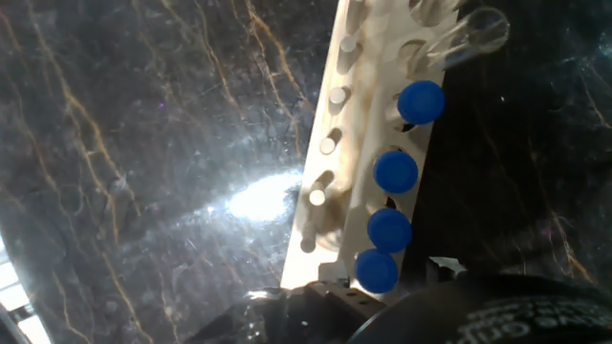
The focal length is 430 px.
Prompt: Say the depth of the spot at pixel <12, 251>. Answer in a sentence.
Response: The estimated depth of the spot at pixel <12, 251> from the camera is 12.7 in.

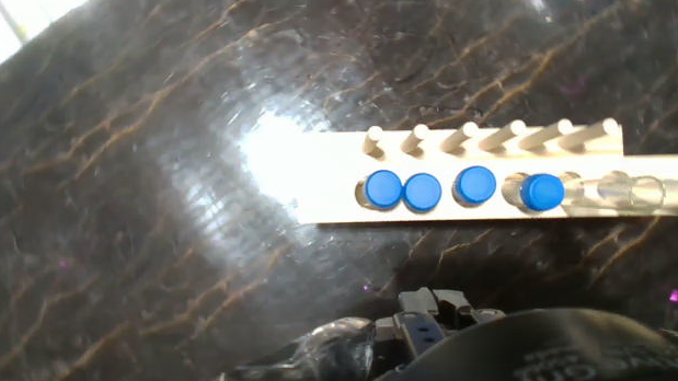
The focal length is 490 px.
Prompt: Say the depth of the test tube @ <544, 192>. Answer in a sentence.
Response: The estimated depth of the test tube @ <544, 192> from the camera is 10.3 in.

